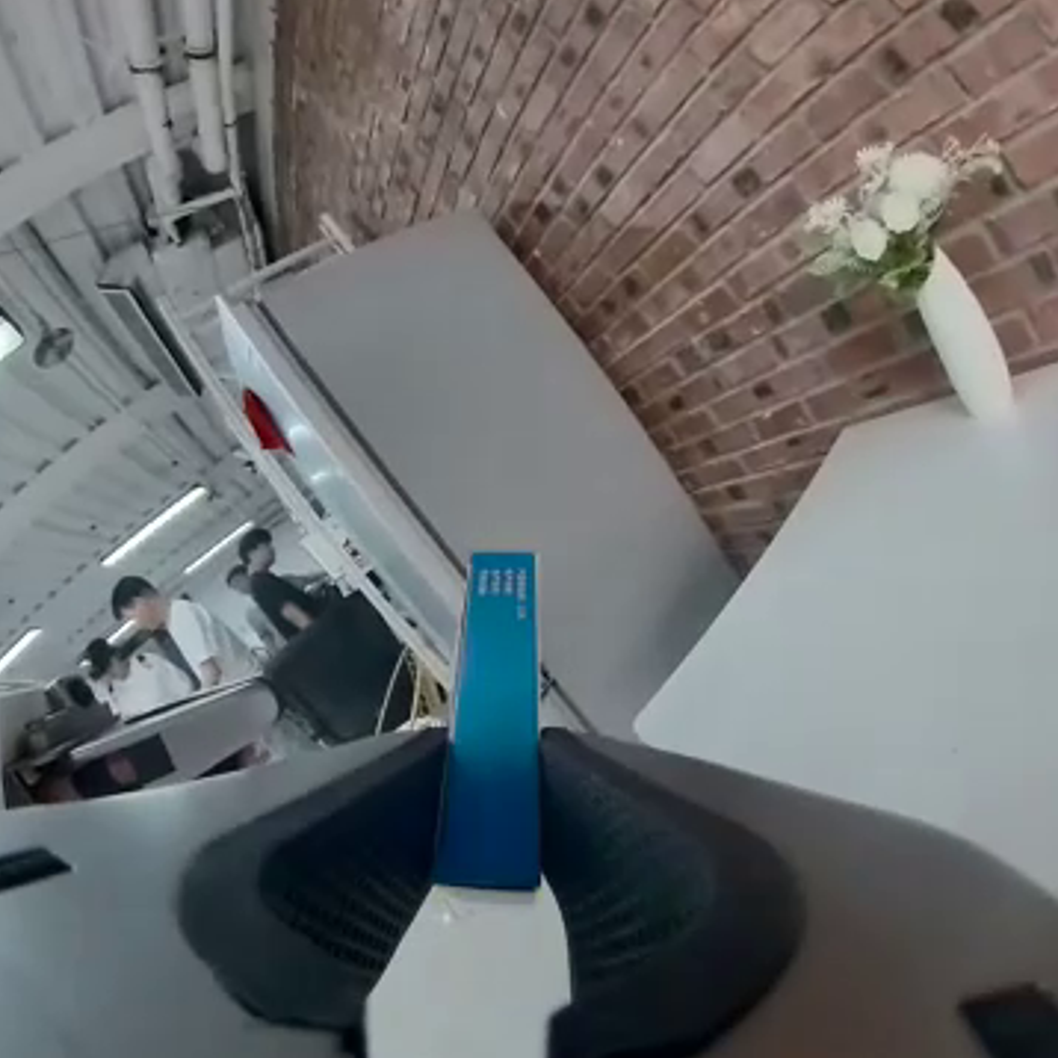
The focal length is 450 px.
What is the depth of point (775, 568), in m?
0.492
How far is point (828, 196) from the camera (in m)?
0.438
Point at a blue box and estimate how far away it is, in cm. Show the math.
Pixel: (492, 766)
Opposite edges: (453, 721), (536, 721)
Size in pixels = 536 - 453 = 83 px
True size ≈ 2.0 cm
Distance = focal length × true size / size in pixels = 450 × 2.0 / 83 = 10.8 cm
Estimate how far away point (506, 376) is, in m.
0.804
